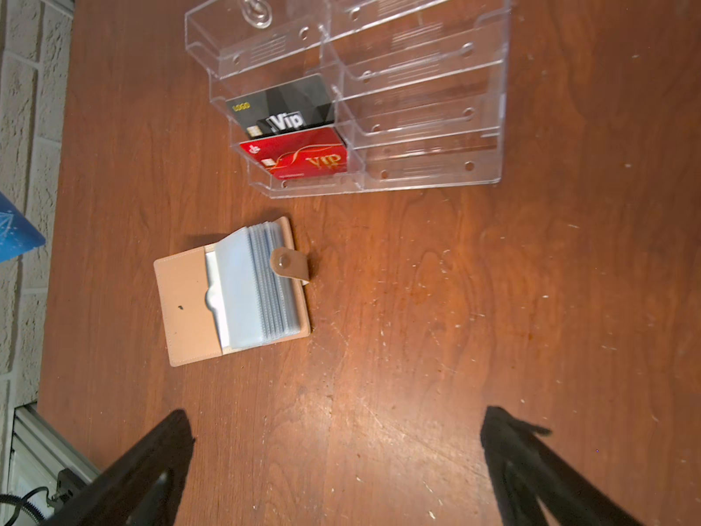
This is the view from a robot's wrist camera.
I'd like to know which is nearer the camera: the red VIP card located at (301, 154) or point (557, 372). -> point (557, 372)
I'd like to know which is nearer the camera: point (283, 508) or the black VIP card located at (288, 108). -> black VIP card located at (288, 108)
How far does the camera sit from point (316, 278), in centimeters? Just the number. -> 25.9
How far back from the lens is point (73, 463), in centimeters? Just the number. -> 43.0
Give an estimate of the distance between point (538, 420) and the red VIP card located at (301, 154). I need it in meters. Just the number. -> 0.235
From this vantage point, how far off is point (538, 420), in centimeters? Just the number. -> 18.9
